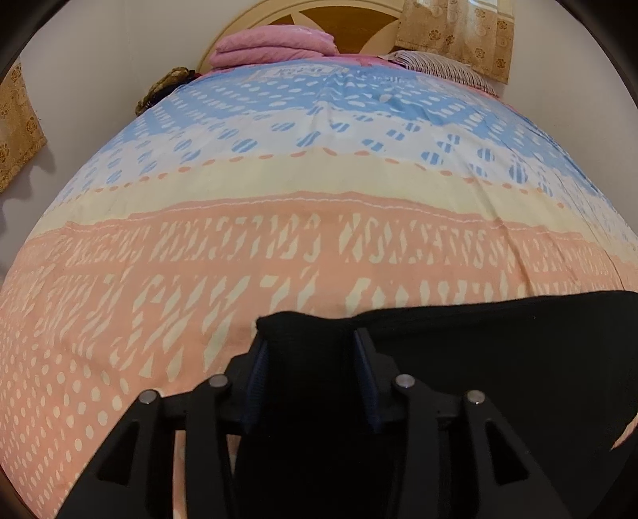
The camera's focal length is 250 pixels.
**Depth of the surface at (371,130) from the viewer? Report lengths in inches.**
Close to 10.3in.

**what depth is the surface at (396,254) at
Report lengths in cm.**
That's 15.7cm.

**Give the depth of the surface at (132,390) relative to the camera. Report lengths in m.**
The surface at (132,390) sits about 0.102m away.

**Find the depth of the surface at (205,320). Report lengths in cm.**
That's 13.1cm.

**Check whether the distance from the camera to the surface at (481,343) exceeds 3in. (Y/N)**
Y

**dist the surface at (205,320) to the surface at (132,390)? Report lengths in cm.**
Around 6.6cm, point to point.

